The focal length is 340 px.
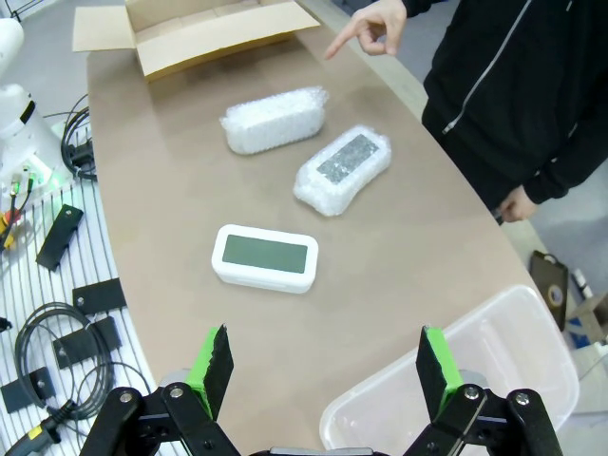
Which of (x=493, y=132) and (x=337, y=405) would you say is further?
(x=493, y=132)

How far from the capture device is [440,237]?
1.729ft

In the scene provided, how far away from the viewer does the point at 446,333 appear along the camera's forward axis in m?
0.36

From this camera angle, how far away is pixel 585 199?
68.75 inches

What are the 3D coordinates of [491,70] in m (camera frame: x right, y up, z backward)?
(0.345, 0.303, -0.518)

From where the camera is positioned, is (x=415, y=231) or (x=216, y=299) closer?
(x=216, y=299)

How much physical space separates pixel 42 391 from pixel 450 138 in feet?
3.24

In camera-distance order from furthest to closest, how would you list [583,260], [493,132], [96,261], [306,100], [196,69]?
[583,260] > [196,69] > [96,261] > [493,132] > [306,100]

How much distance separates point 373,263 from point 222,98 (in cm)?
42.0

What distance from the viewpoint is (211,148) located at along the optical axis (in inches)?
22.39

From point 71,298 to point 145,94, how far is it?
0.44m

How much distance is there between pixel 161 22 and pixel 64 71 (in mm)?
1560

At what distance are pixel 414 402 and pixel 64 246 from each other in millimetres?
716

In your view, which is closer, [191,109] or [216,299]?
[216,299]

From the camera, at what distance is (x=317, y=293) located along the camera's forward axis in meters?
0.48

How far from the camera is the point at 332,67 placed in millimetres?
680

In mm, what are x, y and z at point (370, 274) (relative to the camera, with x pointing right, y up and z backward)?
(96, -55, -493)

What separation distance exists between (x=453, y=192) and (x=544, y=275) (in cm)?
137.0

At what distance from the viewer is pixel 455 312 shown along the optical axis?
475mm

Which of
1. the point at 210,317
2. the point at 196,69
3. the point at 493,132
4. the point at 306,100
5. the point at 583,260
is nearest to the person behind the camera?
the point at 210,317

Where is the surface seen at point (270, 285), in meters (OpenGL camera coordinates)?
(-0.044, -0.065, -0.449)

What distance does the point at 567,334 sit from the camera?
136.1 centimetres

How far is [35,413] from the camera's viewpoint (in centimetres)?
46.4
